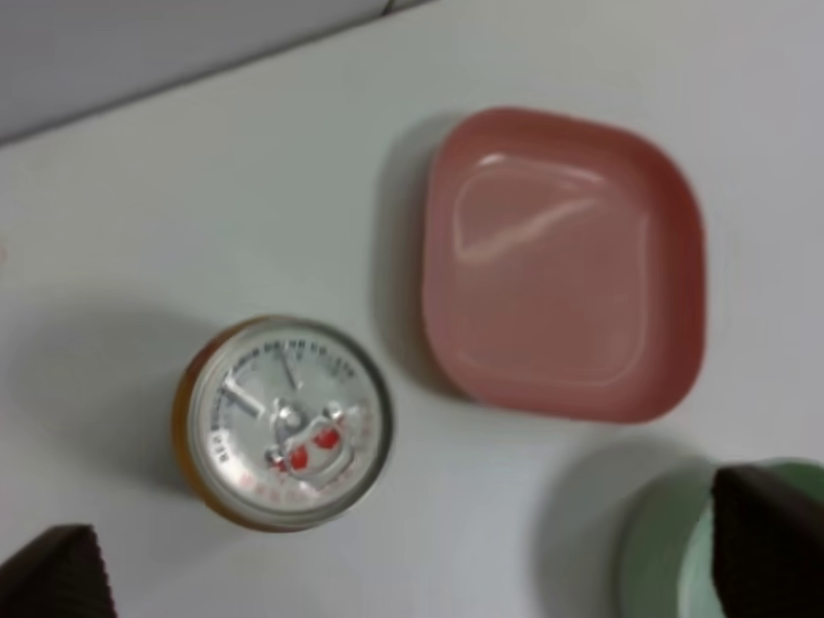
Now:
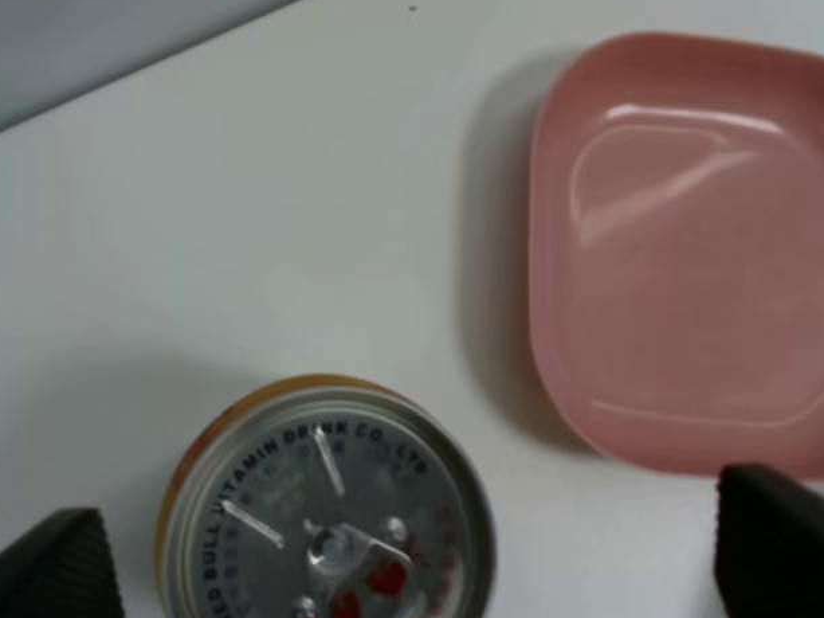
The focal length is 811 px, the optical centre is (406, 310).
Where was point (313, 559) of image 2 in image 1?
[280, 423]
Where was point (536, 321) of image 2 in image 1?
[428, 304]
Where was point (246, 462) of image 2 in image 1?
[239, 361]
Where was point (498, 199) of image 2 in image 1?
[404, 216]
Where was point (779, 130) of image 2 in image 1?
[604, 181]
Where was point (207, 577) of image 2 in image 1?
[213, 429]
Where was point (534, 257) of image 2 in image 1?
[429, 259]
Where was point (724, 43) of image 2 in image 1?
[565, 115]
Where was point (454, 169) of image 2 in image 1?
[373, 193]
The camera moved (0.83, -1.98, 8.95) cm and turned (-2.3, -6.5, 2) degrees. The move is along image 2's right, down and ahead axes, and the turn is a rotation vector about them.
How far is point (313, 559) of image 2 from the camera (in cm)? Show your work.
In image 1: (280, 423)
Lens distortion: small
With the camera's turn undone = (280, 423) rotated by (2.3, 6.5, -2) degrees = (377, 392)
Parallax in y = 392 − 559 = -167 px
Pixels from centre = 392 − 310 = 82 px
Depth = (focal length × move down − pixels from centre × move ahead) / parallax = (811 × (-1.98) − 82 × 8.95) / (-167) = (-1605.78 − 733.9) / (-167) = -2339.68 / (-167) = 14.0 cm
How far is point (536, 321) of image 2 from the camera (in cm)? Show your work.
In image 1: (428, 304)
Lens distortion: small
With the camera's turn undone = (428, 304) rotated by (2.3, 6.5, -2) degrees = (520, 269)
Parallax in y = 269 − 321 = -52 px
Pixels from centre = 269 − 310 = -41 px
Depth = (focal length × move down − pixels from centre × move ahead) / parallax = (811 × (-1.98) − (-41) × 8.95) / (-52) = (-1605.78 − (-366.95)) / (-52) = -1238.83 / (-52) = 23.8 cm
